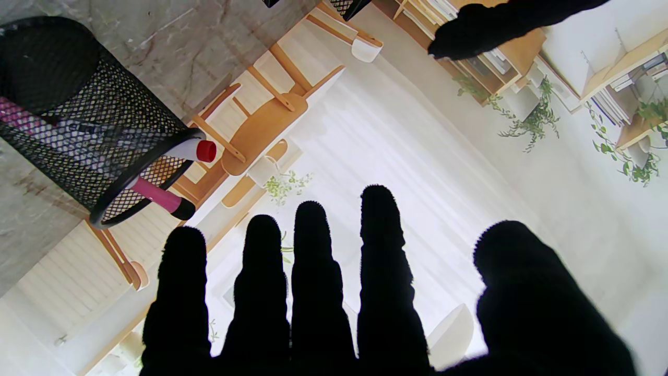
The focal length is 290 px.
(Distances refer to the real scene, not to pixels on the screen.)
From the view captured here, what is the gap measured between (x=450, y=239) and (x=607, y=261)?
0.361m

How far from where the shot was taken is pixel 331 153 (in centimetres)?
47.3

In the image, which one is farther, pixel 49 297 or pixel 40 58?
pixel 49 297

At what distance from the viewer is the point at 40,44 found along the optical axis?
0.498ft

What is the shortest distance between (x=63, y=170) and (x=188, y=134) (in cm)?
7.3

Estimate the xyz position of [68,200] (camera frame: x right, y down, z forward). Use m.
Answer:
(-0.321, 0.013, 0.350)

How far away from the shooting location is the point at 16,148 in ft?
0.521

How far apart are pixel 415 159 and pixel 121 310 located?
538 millimetres

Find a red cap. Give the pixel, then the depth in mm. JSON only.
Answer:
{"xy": [201, 151], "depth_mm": 180}

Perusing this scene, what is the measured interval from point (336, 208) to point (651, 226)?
709 millimetres

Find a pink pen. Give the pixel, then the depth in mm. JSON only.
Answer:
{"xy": [157, 197], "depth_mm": 215}

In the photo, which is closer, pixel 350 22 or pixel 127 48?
pixel 127 48

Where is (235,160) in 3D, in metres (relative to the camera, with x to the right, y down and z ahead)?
(-0.150, -0.050, 0.468)

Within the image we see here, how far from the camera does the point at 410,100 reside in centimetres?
49.6

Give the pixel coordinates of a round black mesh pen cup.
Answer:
(88, 137)

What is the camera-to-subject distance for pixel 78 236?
44.5cm

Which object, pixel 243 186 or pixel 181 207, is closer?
pixel 181 207

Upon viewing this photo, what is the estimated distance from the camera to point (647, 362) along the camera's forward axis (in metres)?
0.563

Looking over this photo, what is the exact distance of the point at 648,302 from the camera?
580 mm

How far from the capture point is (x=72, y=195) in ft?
0.534
